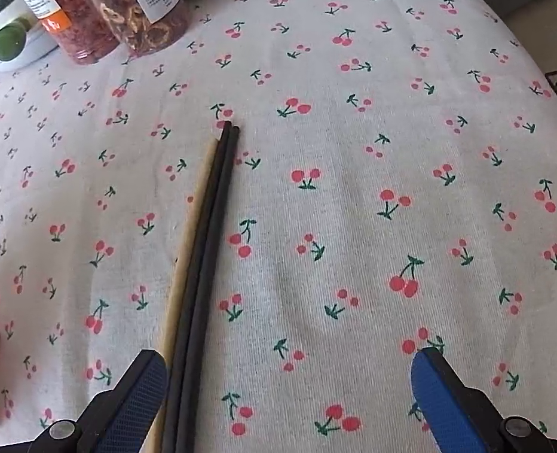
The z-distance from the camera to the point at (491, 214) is 15 cm.
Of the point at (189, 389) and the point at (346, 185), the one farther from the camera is the point at (346, 185).
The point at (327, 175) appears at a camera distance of 17 cm.
